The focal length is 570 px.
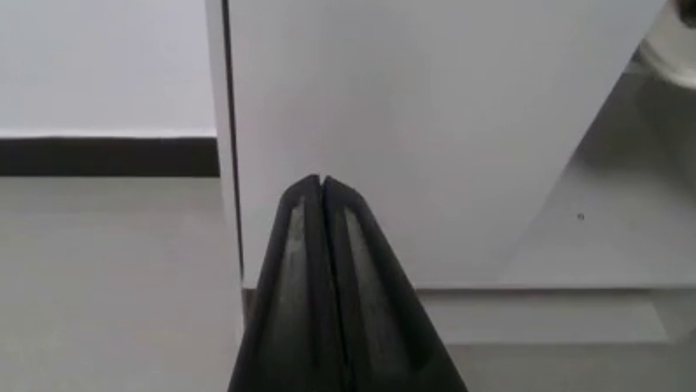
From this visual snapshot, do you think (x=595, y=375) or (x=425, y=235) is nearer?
(x=425, y=235)

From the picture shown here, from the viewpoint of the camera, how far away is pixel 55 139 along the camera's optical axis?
0.73 m

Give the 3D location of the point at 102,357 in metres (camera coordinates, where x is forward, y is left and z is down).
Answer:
(0.640, 0.295, 0.194)

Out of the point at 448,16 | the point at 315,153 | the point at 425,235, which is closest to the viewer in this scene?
the point at 448,16

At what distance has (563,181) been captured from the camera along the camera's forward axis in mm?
709

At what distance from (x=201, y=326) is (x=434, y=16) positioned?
0.48m

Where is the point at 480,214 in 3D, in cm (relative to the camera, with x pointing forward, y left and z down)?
(50.7, -11.0, 1.6)

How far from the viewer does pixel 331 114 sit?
40.0 centimetres

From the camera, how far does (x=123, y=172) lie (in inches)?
30.71

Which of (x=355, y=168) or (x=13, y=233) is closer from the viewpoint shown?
(x=355, y=168)

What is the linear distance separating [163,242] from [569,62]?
0.55 meters

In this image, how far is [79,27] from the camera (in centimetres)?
62.5

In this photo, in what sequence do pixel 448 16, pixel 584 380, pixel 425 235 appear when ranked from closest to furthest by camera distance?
pixel 448 16
pixel 425 235
pixel 584 380

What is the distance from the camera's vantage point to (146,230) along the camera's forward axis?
74.9 cm

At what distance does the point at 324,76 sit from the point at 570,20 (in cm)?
15.2

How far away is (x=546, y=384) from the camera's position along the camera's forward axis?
2.366 ft

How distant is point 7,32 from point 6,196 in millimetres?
248

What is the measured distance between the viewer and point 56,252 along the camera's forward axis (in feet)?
2.33

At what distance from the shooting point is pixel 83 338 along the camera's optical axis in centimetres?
64.9

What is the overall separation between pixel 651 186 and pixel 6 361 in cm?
79.4

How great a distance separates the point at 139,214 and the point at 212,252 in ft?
0.40

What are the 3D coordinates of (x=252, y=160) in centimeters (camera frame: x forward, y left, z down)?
(42.2, 7.3, -2.7)

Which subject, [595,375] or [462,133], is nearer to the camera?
[462,133]
